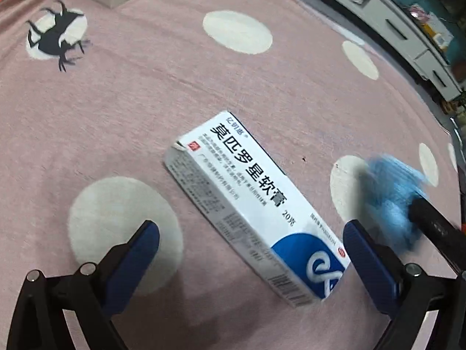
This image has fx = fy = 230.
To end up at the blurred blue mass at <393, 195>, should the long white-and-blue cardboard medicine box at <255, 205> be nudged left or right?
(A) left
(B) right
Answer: (B)
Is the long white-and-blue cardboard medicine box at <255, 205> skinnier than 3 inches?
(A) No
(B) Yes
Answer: (B)
